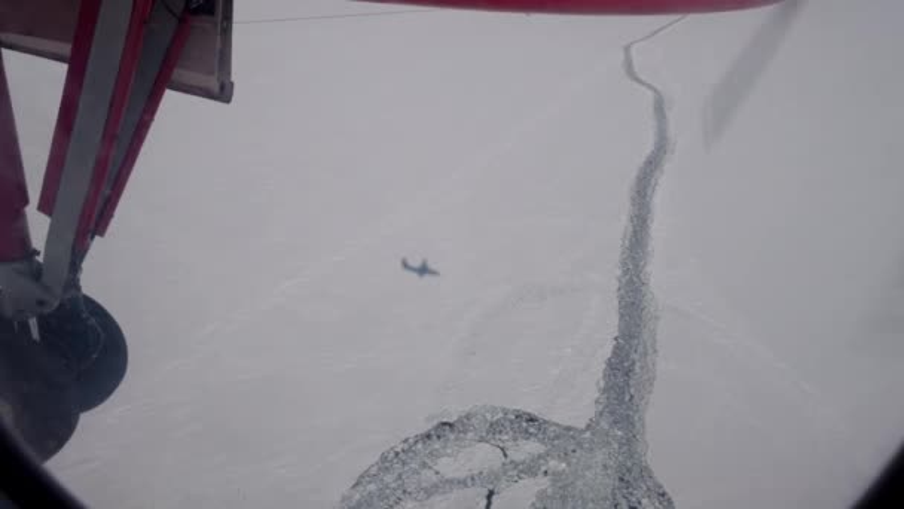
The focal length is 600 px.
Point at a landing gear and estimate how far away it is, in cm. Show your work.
Location: (86, 349)
Edge pixels: (67, 299), (106, 399)
Size in the image = sqrt((106 - 67)**2 + (399 - 299)**2) = 107 px
Physical size ~ 72.0 cm
Distance from the camera = focal length * physical size / size in the image = 600 * 72.0 / 107 = 403.7 cm
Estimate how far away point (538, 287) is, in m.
5.112
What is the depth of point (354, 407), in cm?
417.5
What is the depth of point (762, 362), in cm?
468.0
